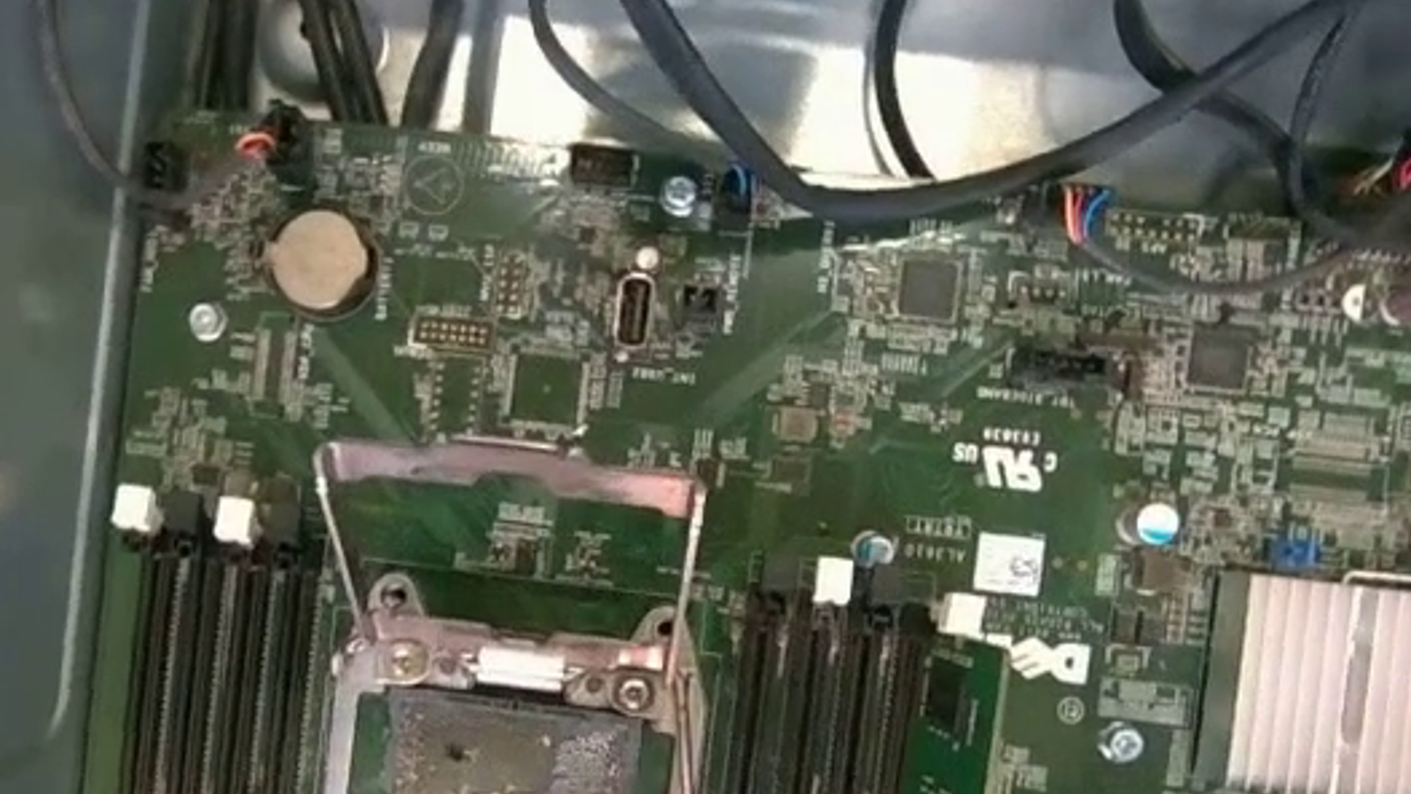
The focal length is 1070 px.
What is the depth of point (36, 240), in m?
0.191
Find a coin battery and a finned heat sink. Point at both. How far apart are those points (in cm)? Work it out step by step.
Coin battery: at (323, 264), depth ≈ 21.5 cm
Finned heat sink: at (1329, 682), depth ≈ 20.1 cm
Difference across the image ≈ 21.1 cm
Depth difference = 21.5 − 20.1 = 1.4 cm
Distance = √(difference across the image² + depth difference²) = √(21.1² + 1.4²) = 21.1 cm
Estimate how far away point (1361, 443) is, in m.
0.207
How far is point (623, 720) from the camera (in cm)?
21.2
